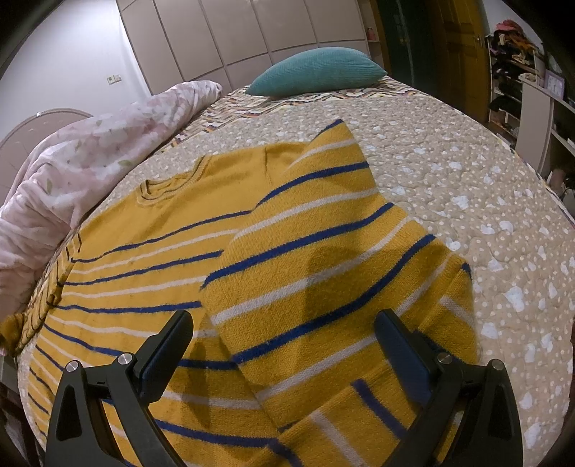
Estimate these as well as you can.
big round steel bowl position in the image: Not in the image.
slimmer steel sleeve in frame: False.
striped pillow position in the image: Not found.
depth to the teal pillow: 19.3 inches.
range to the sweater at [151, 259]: 7.3 inches.
